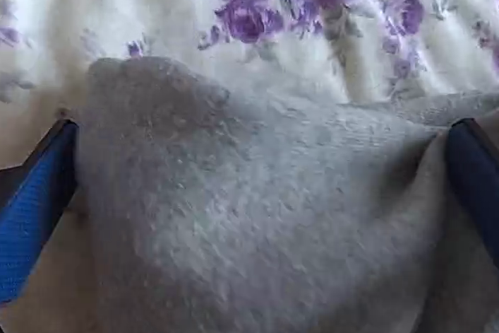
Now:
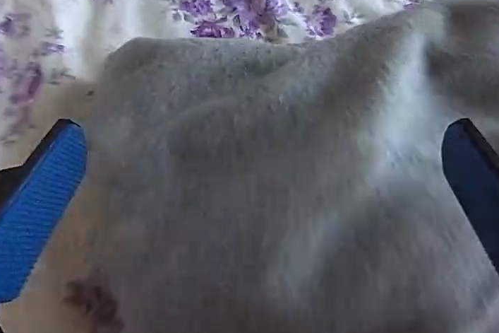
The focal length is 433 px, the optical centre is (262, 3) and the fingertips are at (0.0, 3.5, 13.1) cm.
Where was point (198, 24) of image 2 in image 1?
[227, 0]
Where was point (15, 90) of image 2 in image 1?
out of view
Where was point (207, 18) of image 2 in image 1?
out of view
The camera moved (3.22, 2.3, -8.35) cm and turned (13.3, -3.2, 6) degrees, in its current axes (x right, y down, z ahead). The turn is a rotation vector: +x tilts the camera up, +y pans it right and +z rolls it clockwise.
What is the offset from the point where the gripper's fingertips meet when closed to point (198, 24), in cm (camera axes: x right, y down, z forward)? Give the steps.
In image 1: (227, 0)
Lens distortion: small
With the camera's turn undone = (227, 0) rotated by (-13.3, 3.2, -6) degrees = (256, 104)
Disparity in y = 104 - 24 = 80 px
Pixels from centre = 104 - 3 = 101 px
Depth = (focal length * move down - pixels from centre * move ahead) / disparity = (433 * 2.3 - 101 * (-8.35)) / 80 = (995.9 - (-843.35)) / 80 = 1839.25 / 80 = 23.0 cm
Right of the camera = (x - centre x) * depth / focal length = (198 - 262) * 23.0 / 433 = -3.4 cm
Down from the camera = (y - centre y) * depth / focal length = (24 - 3) * 23.0 / 433 = 1.1 cm
From the fingertips = (right, down, depth) - fingertips = (-3.4, 1.1, 23.0) - (0.0, 3.5, 13.1) = (-3.4, -2.4, 9.9) cm
Is that point where the fingertips would close? no
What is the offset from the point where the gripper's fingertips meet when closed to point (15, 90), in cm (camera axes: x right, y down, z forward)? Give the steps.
In image 1: out of view, so can't triangulate
Depth: about 18.7 cm
Right of the camera: about -12.3 cm
Down from the camera: about 4.4 cm
From the fingertips = (right, down, depth) - fingertips = (-12.3, 4.4, 18.7) - (0.0, 3.5, 13.1) = (-12.3, 0.9, 5.6) cm
Is that point where the fingertips would close? no
